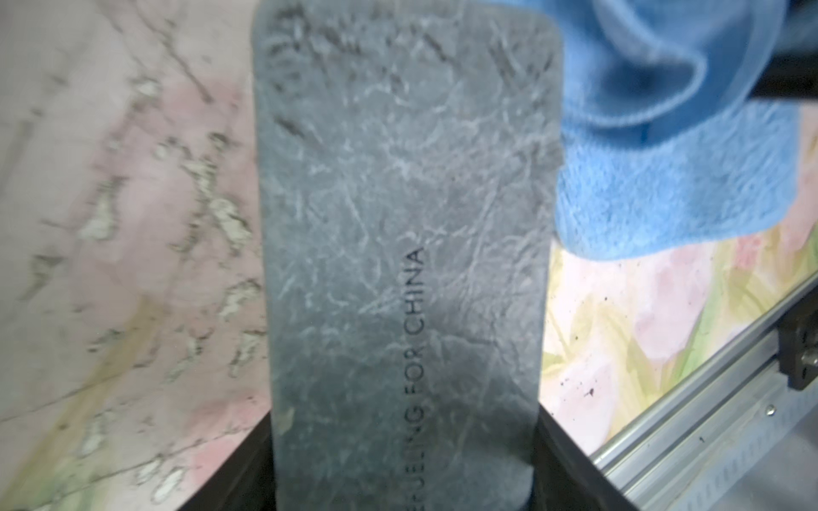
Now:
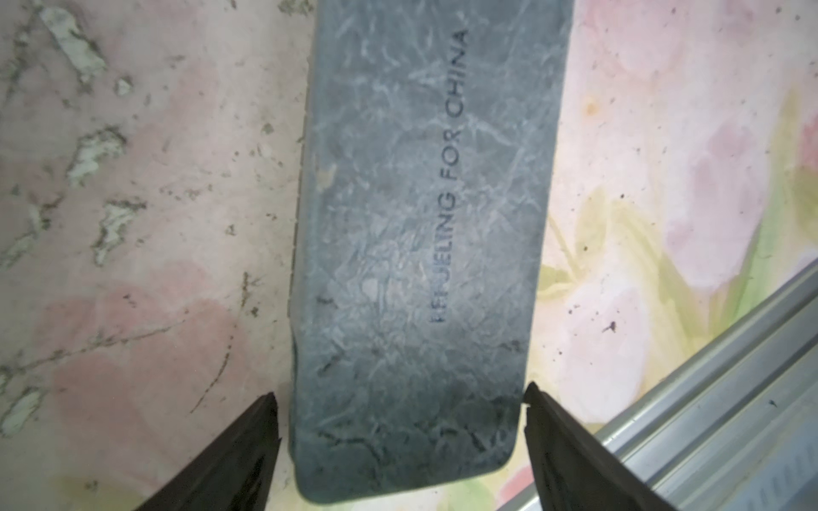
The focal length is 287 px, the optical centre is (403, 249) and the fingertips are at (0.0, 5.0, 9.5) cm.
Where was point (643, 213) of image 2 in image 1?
[620, 309]
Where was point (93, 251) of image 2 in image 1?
[229, 367]
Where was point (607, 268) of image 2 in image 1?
[590, 350]
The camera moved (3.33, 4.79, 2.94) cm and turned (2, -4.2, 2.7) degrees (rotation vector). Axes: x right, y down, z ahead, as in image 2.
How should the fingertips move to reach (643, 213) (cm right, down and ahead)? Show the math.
In image 1: (620, 309)
Lens distortion: small, but non-square pixels can throw off triangulation
Depth by eye: about 12.9 cm
Right of the camera = (x - centre x) * depth / focal length = (643 - 403) * 12.9 / 287 = 10.8 cm
Down from the camera = (y - centre y) * depth / focal length = (213 - 249) * 12.9 / 287 = -1.6 cm
From the fingertips = (right, down, depth) - fingertips = (10.8, -1.6, 12.9) - (0.0, 5.0, 9.5) = (10.8, -6.6, 3.4) cm
Between the fingers? no
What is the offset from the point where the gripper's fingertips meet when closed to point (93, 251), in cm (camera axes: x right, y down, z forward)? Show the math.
In image 1: (229, 367)
Lens distortion: small
Without the rotation = (229, 367) rotated by (-2, 4.2, -2.7) degrees = (260, 381)
Disparity in x = 260 - 93 = 167 px
Pixels from centre = 260 - 403 = -143 px
Depth = (focal length * move right - pixels from centre * move ahead) / disparity = (287 * 3.33 - (-143) * 2.94) / 167 = (955.71 - (-420.42)) / 167 = 1376.13 / 167 = 8.2 cm
Right of the camera = (x - centre x) * depth / focal length = (93 - 403) * 8.2 / 287 = -8.9 cm
Down from the camera = (y - centre y) * depth / focal length = (251 - 249) * 8.2 / 287 = 0.1 cm
From the fingertips = (right, down, depth) - fingertips = (-8.9, 0.1, 8.2) - (0.0, 5.0, 9.5) = (-8.9, -4.9, -1.3) cm
Between the fingers? no
